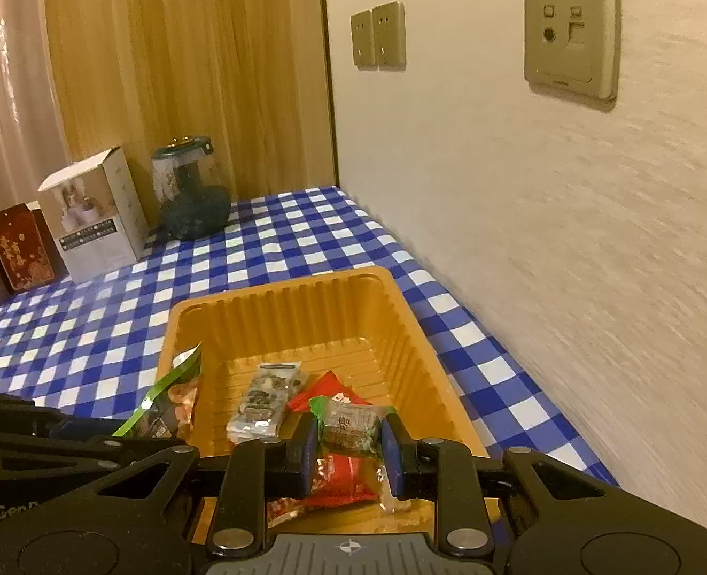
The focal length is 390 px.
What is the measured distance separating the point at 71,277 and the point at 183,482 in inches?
26.24

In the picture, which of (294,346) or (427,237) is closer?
(294,346)

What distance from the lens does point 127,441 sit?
5.04 inches

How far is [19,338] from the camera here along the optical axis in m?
0.448

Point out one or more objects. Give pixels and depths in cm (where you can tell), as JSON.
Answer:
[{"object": "red packet", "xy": [346, 485], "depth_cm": 23.7}, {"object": "glass jar", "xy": [191, 196]}, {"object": "white box", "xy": [94, 220], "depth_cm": 53.1}, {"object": "small brown sweet", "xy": [351, 429], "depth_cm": 13.6}, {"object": "grey packet", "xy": [265, 399], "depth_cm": 30.8}]

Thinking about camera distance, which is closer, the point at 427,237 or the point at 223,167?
the point at 427,237

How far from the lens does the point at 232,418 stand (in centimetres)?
29.6

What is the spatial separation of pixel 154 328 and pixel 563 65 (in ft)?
1.603

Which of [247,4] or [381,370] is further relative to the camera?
[247,4]

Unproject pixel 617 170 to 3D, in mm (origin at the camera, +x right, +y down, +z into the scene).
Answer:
(165, -78, 204)

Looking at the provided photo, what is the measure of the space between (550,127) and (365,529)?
12.23 inches

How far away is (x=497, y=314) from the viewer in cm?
37.6

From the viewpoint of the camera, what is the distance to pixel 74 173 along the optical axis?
489 mm

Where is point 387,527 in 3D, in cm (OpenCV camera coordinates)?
(2.3, 15.8, 23.0)

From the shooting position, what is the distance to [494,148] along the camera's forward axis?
321 mm

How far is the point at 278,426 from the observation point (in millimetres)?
288

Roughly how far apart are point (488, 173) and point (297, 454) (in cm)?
31.6

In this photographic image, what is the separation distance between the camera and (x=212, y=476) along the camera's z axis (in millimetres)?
79
